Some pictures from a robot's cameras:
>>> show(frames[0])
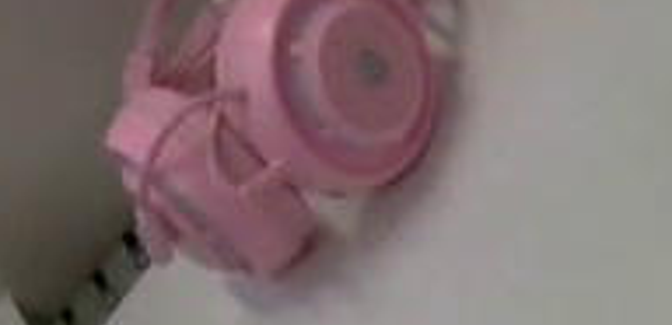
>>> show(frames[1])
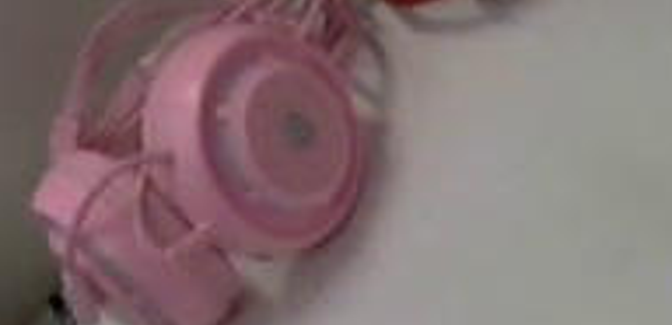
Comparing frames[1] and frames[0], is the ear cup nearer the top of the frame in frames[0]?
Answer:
Yes.
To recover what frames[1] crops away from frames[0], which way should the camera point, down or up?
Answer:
Down.
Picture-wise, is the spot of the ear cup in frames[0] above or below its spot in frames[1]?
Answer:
Above.
